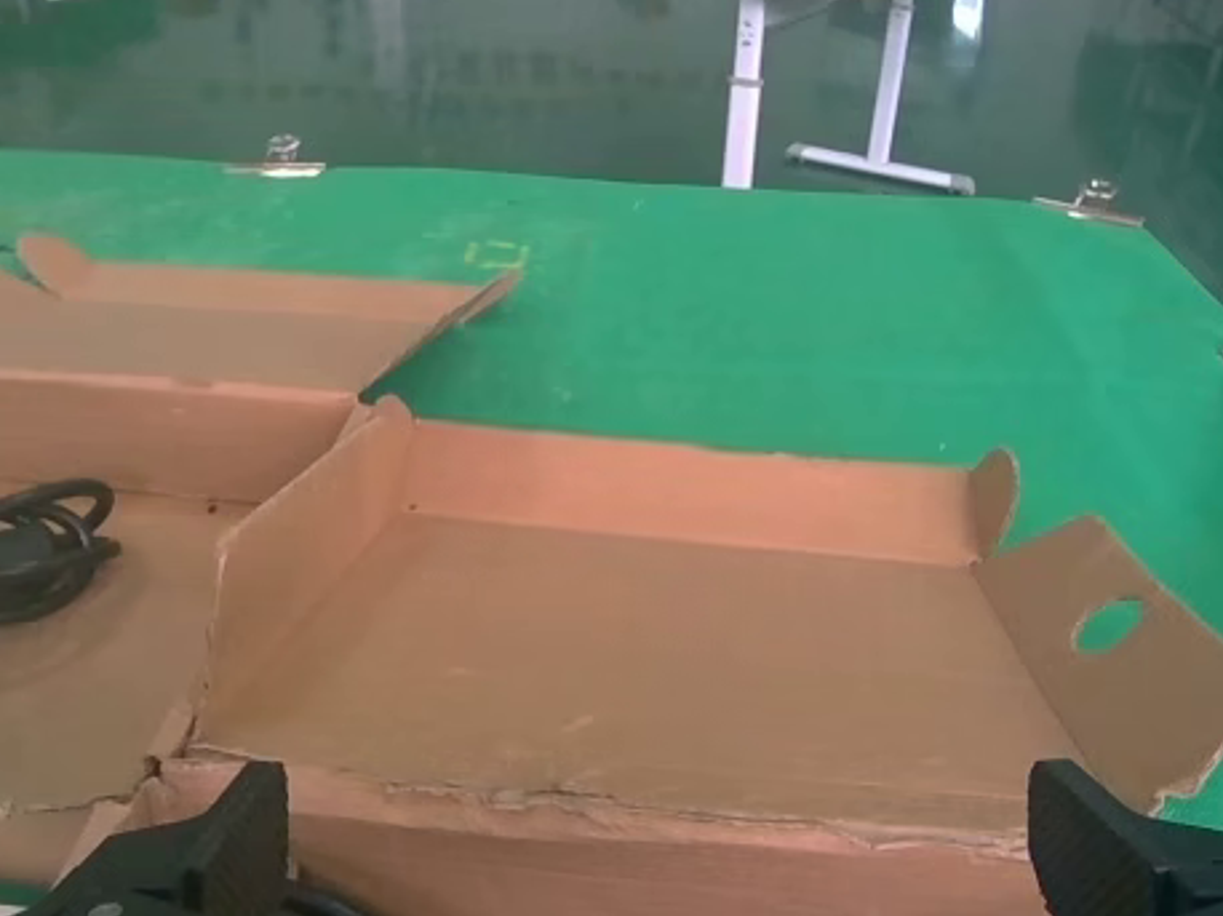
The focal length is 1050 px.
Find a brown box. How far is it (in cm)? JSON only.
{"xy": [607, 706], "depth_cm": 31.5}
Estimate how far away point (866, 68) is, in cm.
319.1
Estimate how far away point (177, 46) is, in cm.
334.2
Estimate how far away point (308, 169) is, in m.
0.756
